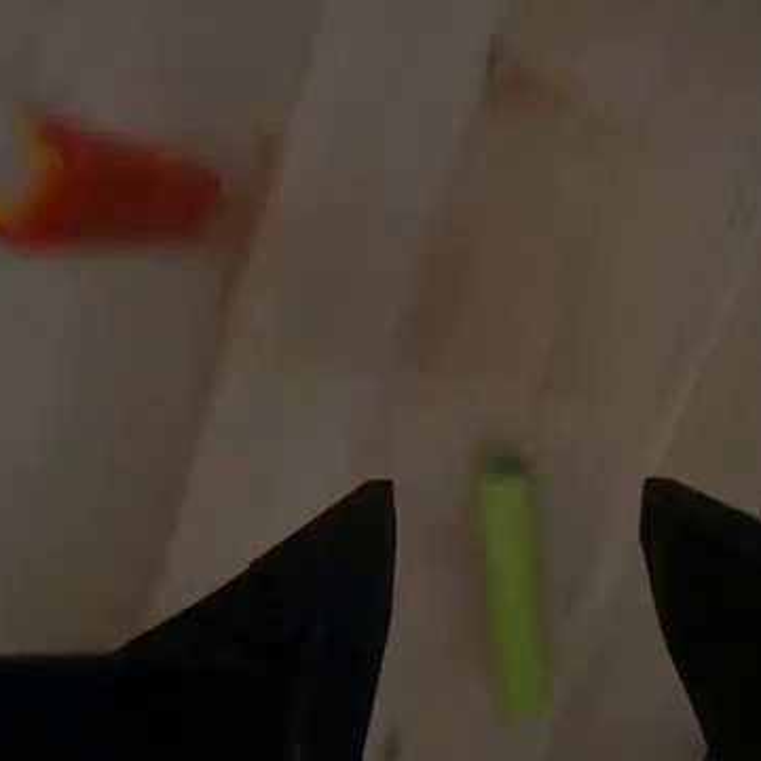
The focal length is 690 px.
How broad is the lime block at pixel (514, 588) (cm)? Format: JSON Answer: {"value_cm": 1.9}
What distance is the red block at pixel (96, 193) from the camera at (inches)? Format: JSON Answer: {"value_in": 5.4}
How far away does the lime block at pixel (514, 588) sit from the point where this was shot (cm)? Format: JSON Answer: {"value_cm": 22.0}
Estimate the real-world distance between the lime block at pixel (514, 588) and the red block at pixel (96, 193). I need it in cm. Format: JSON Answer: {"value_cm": 16.2}
